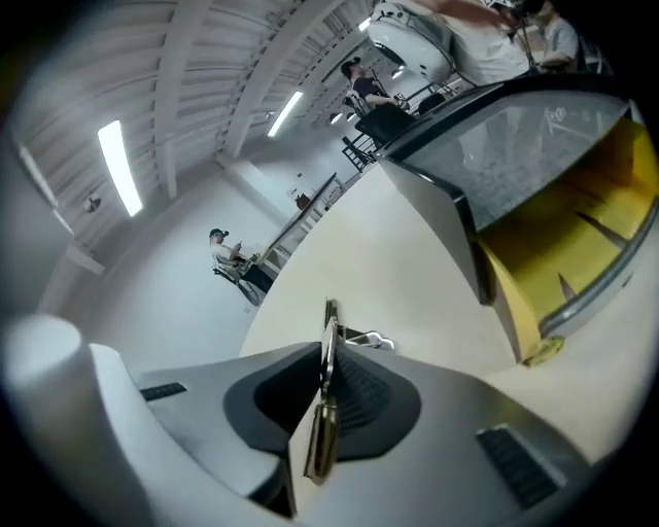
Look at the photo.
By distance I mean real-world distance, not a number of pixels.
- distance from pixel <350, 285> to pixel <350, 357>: 0.12 m.
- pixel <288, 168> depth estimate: 3.66 m.
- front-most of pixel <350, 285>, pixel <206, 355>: Pixel <350, 285>.
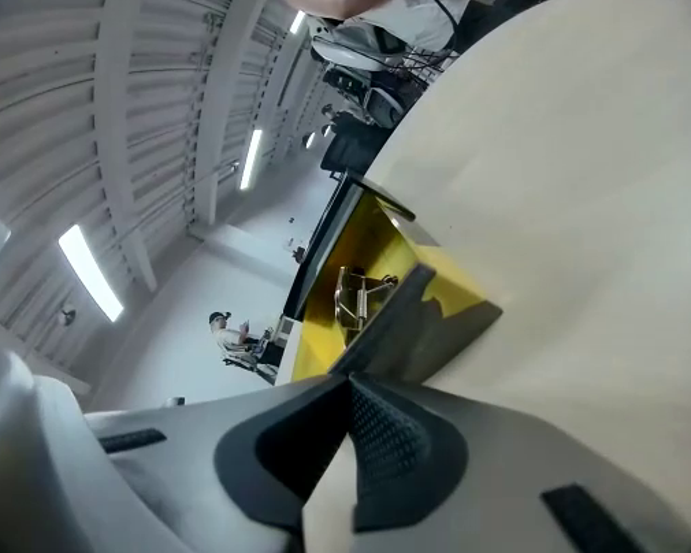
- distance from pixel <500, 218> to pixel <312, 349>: 0.21 m.
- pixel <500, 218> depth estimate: 0.10 m.
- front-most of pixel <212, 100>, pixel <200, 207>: Pixel <212, 100>.
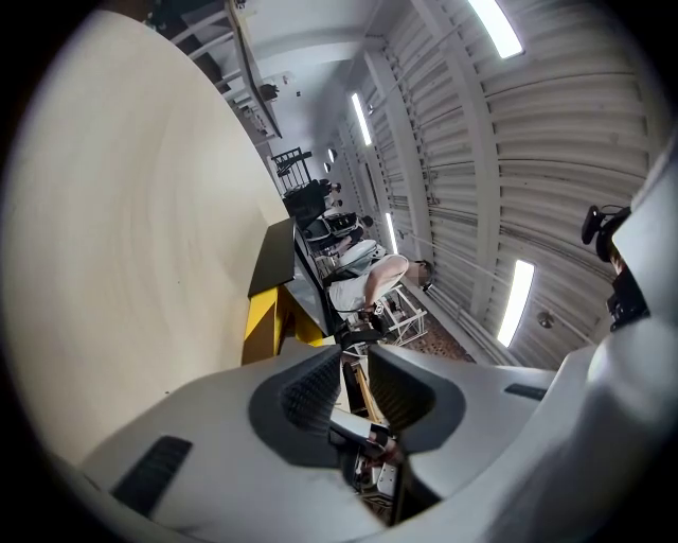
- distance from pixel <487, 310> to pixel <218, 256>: 3.28 m.
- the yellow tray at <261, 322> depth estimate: 0.19 m.
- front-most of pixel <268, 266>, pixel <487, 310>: Pixel <268, 266>.
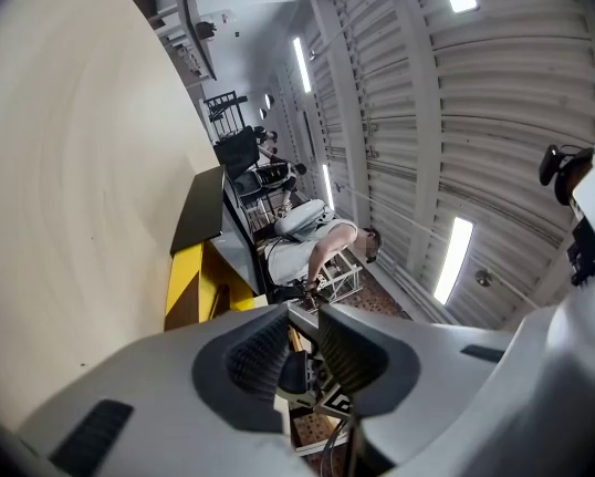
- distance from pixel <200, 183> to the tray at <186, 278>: 0.24 m.
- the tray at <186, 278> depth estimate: 0.17 m.
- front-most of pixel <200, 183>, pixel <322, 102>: Pixel <200, 183>.
